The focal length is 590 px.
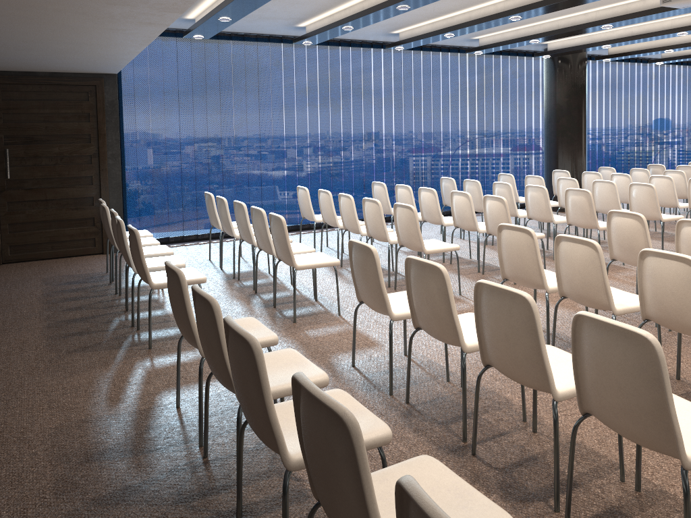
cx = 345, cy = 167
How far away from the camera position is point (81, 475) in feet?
9.03

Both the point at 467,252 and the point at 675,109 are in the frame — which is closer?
the point at 467,252

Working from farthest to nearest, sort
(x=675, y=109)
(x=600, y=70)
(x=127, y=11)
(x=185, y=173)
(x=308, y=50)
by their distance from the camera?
(x=675, y=109)
(x=600, y=70)
(x=308, y=50)
(x=185, y=173)
(x=127, y=11)

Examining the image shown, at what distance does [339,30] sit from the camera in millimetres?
7717

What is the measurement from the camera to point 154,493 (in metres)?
2.60

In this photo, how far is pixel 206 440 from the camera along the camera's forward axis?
2875 mm

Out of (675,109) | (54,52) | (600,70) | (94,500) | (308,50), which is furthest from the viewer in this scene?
(675,109)

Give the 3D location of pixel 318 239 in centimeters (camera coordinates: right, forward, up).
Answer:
(-41, 887, -108)

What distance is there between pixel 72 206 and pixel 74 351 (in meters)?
3.99

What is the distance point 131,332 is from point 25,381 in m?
0.99

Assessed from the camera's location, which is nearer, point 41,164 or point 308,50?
point 41,164

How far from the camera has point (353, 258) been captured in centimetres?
375

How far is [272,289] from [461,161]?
5941 millimetres

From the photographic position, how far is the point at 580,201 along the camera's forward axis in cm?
668

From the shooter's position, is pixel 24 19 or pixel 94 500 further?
pixel 24 19

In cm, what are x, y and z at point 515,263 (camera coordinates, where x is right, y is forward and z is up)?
(121, 422, -68)

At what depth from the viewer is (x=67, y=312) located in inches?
212

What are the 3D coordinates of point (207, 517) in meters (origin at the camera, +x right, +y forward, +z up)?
(-0.57, 2.43, -1.44)

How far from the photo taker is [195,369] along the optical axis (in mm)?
3994

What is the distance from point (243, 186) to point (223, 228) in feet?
7.47

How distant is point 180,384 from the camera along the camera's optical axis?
12.3 feet

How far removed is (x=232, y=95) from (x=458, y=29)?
11.6 ft

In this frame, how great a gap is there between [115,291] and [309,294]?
203 centimetres
